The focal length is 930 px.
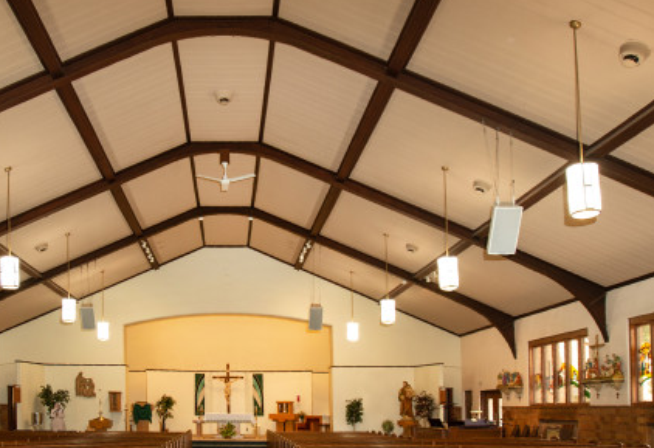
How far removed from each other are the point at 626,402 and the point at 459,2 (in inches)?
371

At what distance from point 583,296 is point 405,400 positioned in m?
9.04

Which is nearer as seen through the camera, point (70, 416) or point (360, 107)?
point (360, 107)

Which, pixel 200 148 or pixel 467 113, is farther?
pixel 200 148

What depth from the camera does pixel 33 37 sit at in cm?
960

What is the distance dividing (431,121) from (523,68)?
2.33 m

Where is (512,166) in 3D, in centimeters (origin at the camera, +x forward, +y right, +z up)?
(1255, 241, 76)

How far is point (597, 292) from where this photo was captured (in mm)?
16775

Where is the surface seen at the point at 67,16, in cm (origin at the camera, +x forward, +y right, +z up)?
(967, -277, 222)

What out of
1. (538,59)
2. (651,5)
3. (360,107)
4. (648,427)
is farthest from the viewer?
(648,427)

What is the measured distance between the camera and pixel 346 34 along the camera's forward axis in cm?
1061

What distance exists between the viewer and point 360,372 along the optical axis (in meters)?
25.6

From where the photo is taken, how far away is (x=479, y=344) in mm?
24072

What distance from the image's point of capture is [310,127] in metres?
14.1

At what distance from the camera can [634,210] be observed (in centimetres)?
1278

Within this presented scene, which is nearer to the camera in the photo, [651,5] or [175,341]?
[651,5]

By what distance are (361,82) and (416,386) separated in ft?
50.1

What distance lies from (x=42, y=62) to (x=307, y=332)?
57.7 ft

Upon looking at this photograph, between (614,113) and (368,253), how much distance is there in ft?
35.1

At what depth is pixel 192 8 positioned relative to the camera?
35.1ft

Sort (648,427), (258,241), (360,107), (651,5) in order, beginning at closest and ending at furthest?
1. (651,5)
2. (360,107)
3. (648,427)
4. (258,241)

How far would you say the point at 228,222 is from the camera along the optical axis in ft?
74.9

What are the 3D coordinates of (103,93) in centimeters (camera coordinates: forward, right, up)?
(1221, -300, 175)
